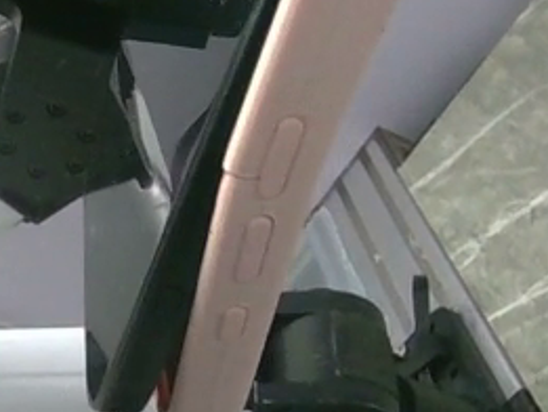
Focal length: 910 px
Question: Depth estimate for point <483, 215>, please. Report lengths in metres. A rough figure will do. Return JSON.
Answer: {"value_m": 0.60}

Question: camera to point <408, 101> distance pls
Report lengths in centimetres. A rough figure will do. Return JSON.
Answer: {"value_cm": 73}

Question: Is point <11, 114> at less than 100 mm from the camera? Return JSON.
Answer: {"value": false}

